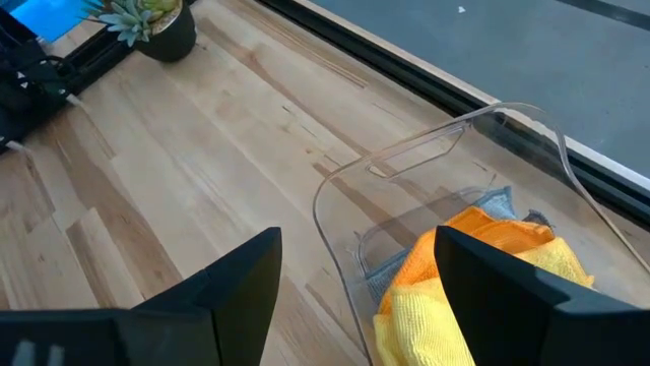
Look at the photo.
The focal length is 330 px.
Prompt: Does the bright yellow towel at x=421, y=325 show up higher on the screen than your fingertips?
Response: No.

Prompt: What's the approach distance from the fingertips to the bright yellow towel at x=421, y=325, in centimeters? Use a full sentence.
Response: Looking down the gripper's axis, the fingertips are behind the bright yellow towel at x=421, y=325 by 5.9 centimeters.

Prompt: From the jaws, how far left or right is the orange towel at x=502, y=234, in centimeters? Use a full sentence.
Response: Lining my fingers up with the orange towel at x=502, y=234 takes a sideways move of 11.5 centimeters to the right.

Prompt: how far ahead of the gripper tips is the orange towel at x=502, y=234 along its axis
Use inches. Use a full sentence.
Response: To be level with the orange towel at x=502, y=234, the gripper must still advance 4.6 inches.

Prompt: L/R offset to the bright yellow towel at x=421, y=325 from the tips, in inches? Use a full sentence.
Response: The side offset from the fingertips to the bright yellow towel at x=421, y=325 works out to 1.7 inches to the right.

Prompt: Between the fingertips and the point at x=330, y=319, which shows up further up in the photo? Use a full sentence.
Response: In the photo, the fingertips appear further up.

